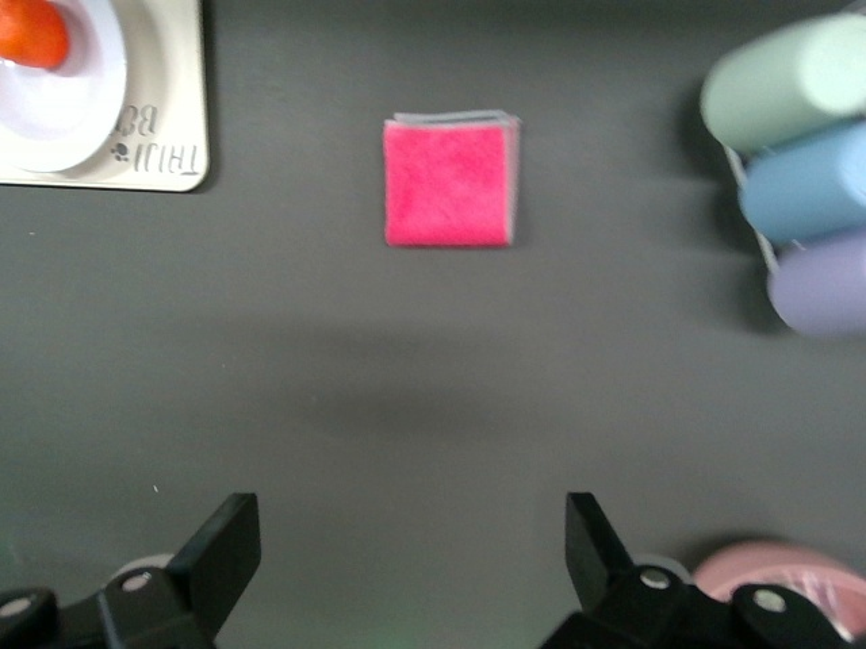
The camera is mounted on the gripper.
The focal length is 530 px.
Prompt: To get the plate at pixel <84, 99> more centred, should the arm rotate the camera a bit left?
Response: yes

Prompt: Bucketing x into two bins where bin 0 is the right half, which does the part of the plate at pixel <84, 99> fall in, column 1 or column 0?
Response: column 1

